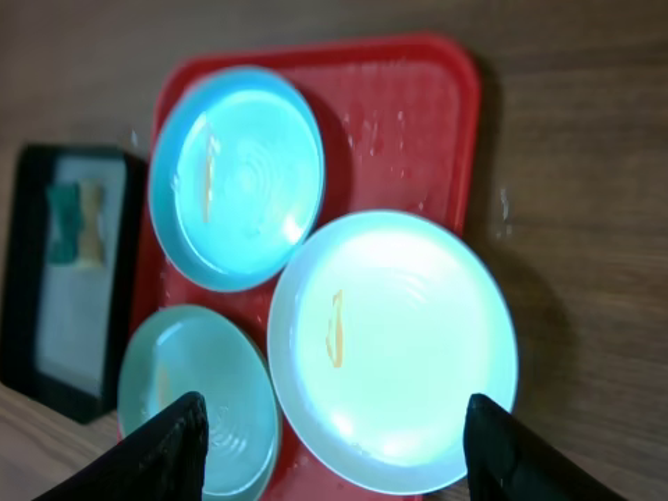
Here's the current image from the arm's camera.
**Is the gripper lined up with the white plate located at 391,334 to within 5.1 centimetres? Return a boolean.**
False

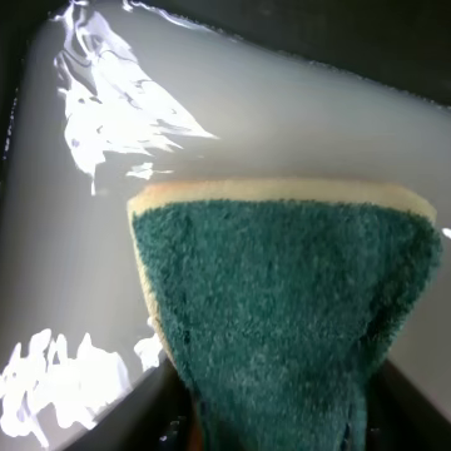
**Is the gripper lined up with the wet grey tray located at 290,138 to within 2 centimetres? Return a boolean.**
False

